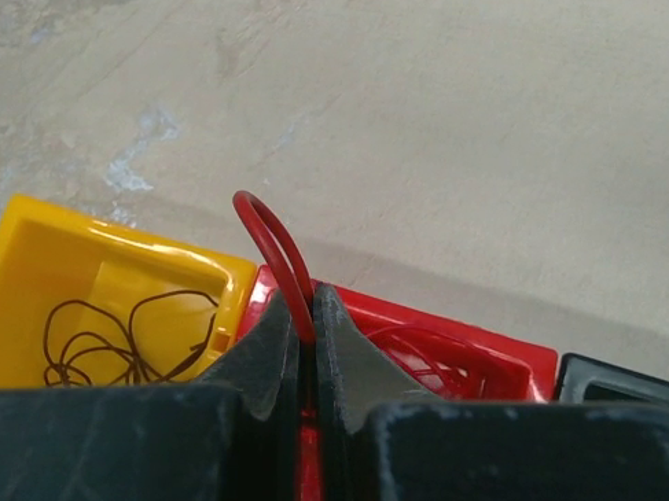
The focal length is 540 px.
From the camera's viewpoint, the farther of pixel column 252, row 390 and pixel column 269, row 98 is pixel column 269, row 98.
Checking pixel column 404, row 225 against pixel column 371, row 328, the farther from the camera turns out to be pixel column 404, row 225.
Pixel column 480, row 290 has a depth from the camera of 288 millimeters.
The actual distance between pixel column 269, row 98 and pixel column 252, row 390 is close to 270 millimeters.
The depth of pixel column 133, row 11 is 345 millimeters.
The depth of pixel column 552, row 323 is 281 millimeters.
